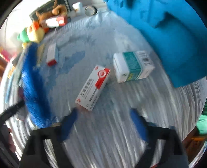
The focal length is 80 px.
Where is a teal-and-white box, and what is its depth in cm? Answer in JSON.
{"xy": [133, 65], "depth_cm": 10.7}
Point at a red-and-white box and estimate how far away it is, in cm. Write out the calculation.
Position in the image: (94, 86)
Edges: (82, 106), (104, 66)
Size in the image = √((104 − 82)² + (106 − 66)²) = 46 px
Real size ≈ 7.3 cm
Distance from the camera = focal length × real size / size in the image = 80 × 7.3 / 46 = 12.7 cm
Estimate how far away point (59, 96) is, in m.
0.14
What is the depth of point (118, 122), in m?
0.12
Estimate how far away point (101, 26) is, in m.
0.20
